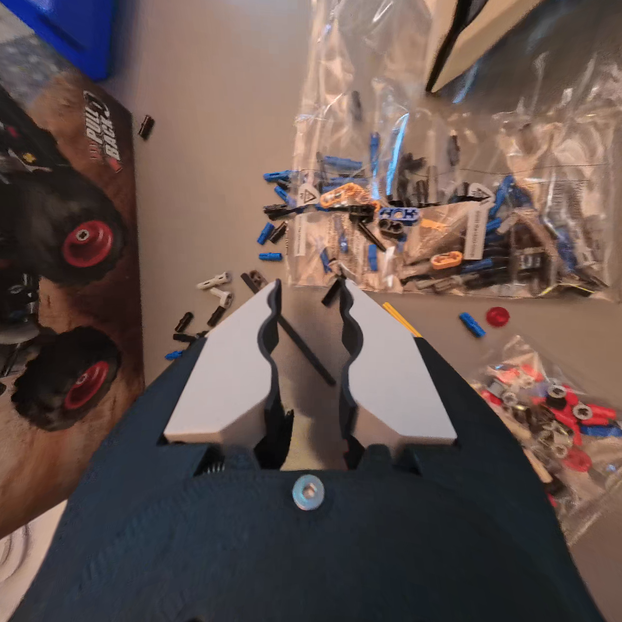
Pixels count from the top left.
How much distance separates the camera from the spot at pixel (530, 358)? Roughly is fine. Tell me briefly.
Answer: Around 5 inches.
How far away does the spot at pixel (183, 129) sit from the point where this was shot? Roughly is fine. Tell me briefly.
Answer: 8 inches from the camera.
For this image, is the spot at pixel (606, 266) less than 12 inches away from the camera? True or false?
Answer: true
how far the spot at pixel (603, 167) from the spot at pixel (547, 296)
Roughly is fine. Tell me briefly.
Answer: About 3 inches apart.
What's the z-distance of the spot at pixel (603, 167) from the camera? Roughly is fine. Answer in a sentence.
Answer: I'd estimate 5 inches.
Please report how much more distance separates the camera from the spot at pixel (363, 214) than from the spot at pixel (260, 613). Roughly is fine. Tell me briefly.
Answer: Looks like 5 inches.
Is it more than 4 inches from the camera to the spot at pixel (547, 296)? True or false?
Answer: true
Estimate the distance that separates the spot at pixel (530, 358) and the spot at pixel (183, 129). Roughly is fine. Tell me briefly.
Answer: Roughly 11 inches.
